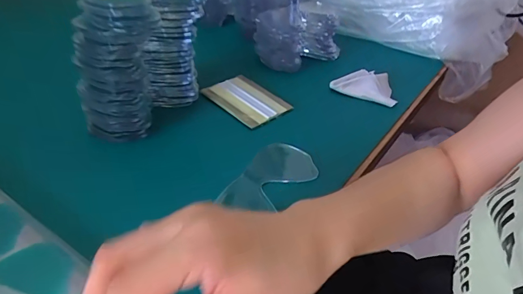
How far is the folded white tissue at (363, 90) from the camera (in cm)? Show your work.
Edges: (329, 83), (397, 102)
Physical size ~ 10.3 cm
Apparent size = sqrt((397 - 329)**2 + (102 - 83)**2) = 71 px
Focal length ~ 350 px
Distance from the camera = focal length * physical size / apparent size = 350 * 10.3 / 71 = 50.8 cm
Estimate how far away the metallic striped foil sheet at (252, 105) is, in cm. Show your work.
Edges: (201, 90), (292, 108)
Physical size ~ 12.3 cm
Apparent size = sqrt((292 - 201)**2 + (108 - 90)**2) = 93 px
Distance from the camera = focal length * physical size / apparent size = 350 * 12.3 / 93 = 46.3 cm
